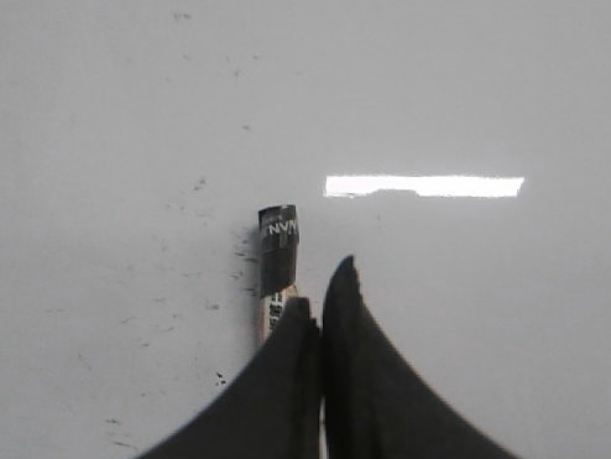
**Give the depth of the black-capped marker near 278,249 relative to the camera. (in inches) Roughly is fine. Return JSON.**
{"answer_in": 12}

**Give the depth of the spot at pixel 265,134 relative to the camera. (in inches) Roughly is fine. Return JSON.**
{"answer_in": 13}

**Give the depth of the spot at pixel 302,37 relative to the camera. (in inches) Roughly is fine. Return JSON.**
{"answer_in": 13}

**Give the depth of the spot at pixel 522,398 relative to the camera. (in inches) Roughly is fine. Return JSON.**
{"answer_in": 14}

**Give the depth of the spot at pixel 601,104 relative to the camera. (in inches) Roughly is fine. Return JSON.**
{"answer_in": 14}

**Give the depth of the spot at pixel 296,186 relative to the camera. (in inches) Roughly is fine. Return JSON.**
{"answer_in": 14}

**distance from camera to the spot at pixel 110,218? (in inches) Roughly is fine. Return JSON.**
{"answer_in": 13}

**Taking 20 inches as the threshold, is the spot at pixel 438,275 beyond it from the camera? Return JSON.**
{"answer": false}

